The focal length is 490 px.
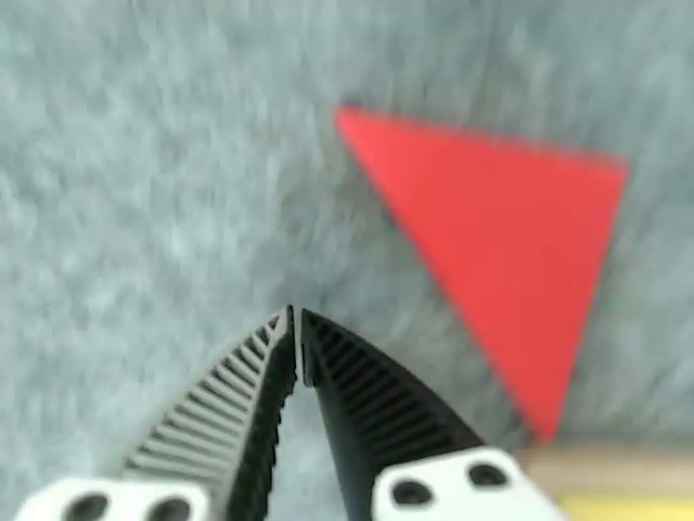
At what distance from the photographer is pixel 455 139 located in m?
0.115

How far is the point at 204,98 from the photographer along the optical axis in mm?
109

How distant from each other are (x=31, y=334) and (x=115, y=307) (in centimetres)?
2.1

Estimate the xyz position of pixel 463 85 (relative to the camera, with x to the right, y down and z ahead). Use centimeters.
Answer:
(2.7, -4.1, 11.2)

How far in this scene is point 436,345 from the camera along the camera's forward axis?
4.79 inches

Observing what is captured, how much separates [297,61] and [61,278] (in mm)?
73

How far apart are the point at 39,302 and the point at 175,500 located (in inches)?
2.69

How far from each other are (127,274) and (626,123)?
0.123 metres

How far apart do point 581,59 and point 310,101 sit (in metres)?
0.063

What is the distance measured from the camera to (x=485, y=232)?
0.121 m

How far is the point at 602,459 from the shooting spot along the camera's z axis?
0.125m

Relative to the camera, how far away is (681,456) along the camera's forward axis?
0.127m

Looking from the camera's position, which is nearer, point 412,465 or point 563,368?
point 412,465

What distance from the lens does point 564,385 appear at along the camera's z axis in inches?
5.07

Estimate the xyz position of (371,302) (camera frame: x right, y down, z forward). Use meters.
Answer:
(0.006, 0.009, 0.116)

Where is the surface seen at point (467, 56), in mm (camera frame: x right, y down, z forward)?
(28, -46, 111)

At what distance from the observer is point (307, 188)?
0.372 feet

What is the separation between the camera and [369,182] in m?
0.114

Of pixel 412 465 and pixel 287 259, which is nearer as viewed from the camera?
pixel 412 465
